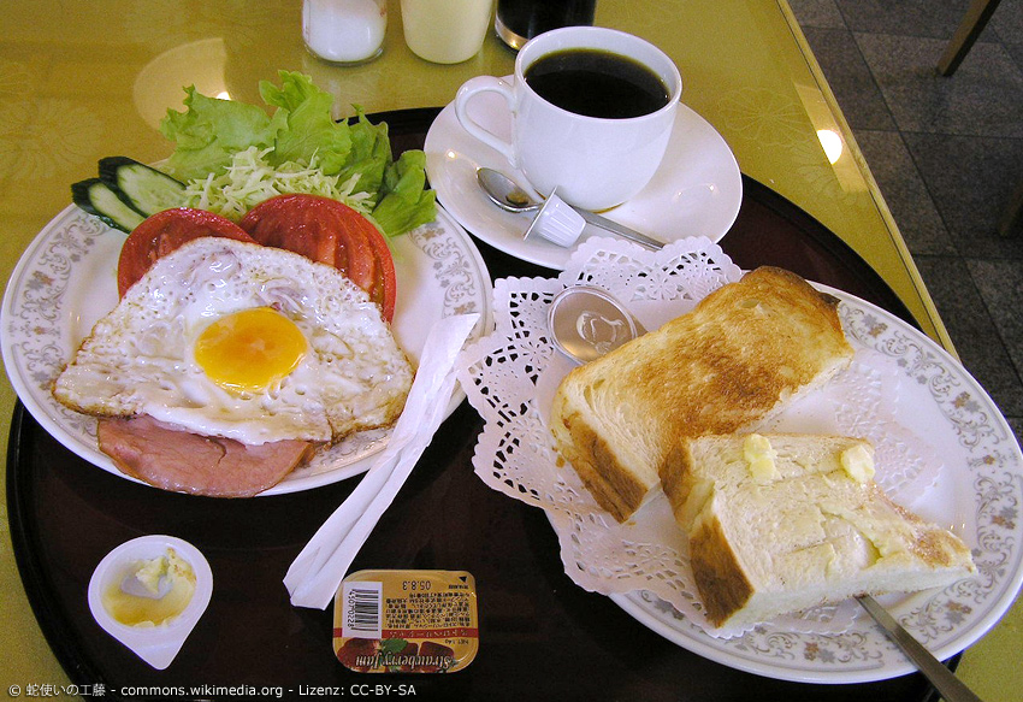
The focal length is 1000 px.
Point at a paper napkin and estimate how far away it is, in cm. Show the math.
Position in the image: (383, 473)
Opposite edges: (301, 606), (474, 314)
Span in the image = √((474 − 301)² + (606 − 314)²) = 339 px
True span ≈ 12.3 cm
Distance = focal length × true span / span in the image = 1000 × 12.3 / 339 = 36.3 cm
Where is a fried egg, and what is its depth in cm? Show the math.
Position in the image: (241, 348)
Opposite edges: (82, 343), (404, 355)
Span in the image = √((404 − 82)² + (355 − 343)²) = 322 px
True span ≈ 12.9 cm
Distance = focal length × true span / span in the image = 1000 × 12.9 / 322 = 40.1 cm
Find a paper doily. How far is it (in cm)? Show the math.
Position in the image: (654, 531)
Opposite edges: (459, 365), (917, 495)
Span in the image = √((917 − 459)² + (495 − 365)²) = 476 px
True span ≈ 19.0 cm
Distance = focal length × true span / span in the image = 1000 × 19.0 / 476 = 39.9 cm
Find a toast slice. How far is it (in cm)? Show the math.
Position in the image: (798, 525)
Opposite edges: (668, 496), (974, 566)
Span in the image = √((974 − 668)² + (566 − 496)²) = 314 px
True span ≈ 11.2 cm
Distance = focal length × true span / span in the image = 1000 × 11.2 / 314 = 35.7 cm
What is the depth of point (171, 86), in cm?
53.1
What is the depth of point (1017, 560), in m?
0.36
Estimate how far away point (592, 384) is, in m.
0.40
